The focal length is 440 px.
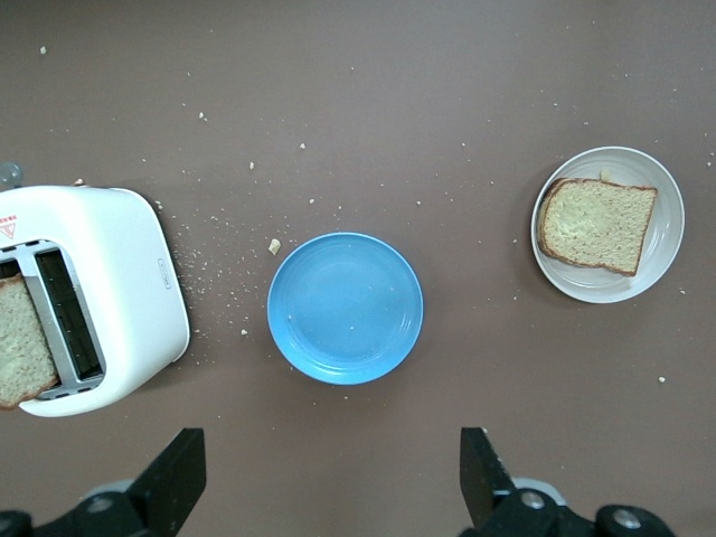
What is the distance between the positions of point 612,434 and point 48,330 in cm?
70.2

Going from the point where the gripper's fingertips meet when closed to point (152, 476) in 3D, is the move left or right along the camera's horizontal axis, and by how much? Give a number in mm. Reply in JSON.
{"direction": "left", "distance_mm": 46}

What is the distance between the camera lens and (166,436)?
59.3 cm

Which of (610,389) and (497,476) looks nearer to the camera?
(497,476)

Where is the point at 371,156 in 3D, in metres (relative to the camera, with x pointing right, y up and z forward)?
(0.013, 0.148, 0.548)

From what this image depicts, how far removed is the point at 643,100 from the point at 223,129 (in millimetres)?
533

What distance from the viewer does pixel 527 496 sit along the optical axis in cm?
10.5

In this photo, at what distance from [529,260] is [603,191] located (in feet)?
0.408

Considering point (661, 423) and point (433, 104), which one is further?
point (661, 423)

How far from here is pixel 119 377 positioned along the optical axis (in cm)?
41.4

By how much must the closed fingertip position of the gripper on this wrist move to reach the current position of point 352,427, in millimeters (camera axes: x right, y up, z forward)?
(-2, -151, 433)

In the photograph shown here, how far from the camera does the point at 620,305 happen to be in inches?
22.88

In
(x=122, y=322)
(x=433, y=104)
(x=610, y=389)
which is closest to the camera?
(x=122, y=322)

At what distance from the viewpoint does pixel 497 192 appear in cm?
55.8

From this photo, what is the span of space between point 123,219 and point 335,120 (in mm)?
271

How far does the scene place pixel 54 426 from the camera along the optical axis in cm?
58.7

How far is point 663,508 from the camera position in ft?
2.035

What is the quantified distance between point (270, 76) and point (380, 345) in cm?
36.7

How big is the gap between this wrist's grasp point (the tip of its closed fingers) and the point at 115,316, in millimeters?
334

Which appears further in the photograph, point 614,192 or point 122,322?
point 614,192

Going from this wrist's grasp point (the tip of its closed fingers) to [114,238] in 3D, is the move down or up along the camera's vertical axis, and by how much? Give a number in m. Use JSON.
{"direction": "up", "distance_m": 0.097}

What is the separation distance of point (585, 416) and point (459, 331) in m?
0.220

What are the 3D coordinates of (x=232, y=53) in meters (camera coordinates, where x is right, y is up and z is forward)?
(-0.159, 0.270, 0.527)

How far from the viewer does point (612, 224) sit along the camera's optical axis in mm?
544

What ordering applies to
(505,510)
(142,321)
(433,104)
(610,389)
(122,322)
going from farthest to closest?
(610,389)
(433,104)
(142,321)
(122,322)
(505,510)

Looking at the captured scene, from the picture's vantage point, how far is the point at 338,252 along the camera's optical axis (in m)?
0.553

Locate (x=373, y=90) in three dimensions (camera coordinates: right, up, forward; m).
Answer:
(0.014, 0.228, 0.537)
